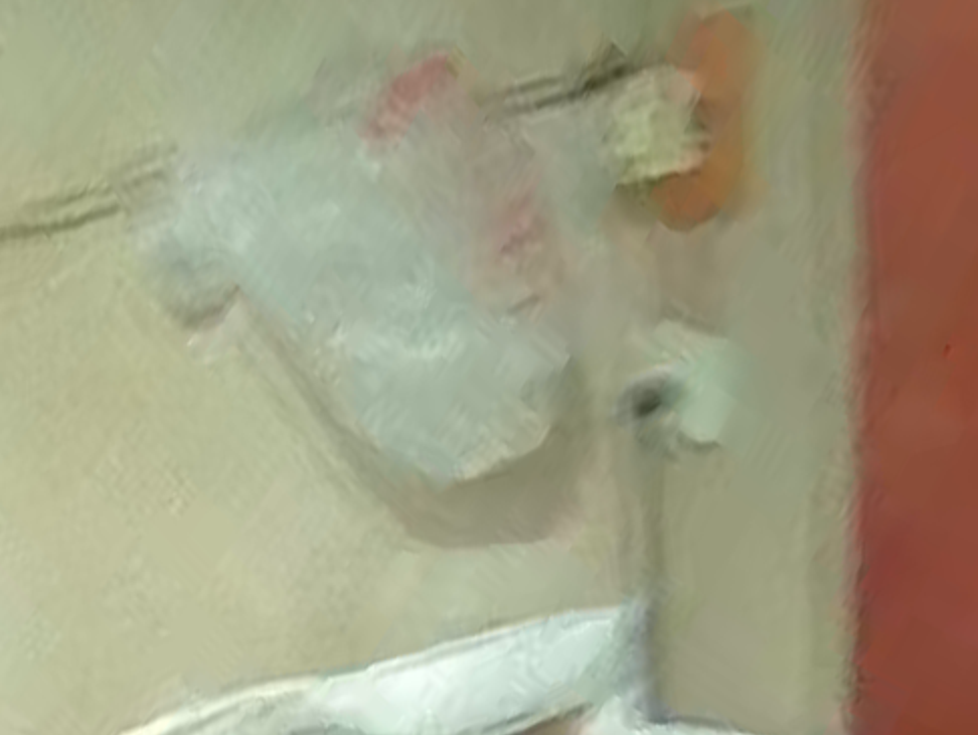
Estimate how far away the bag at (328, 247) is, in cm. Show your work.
Edges: (140, 252), (554, 252)
Physical size ≈ 33.3 cm
Size in the image = 554 − 140 = 414 px
Focal length ≈ 1550 px
Depth = focal length × physical size / size in the image = 1550 × 33.3 / 414 = 124.7 cm
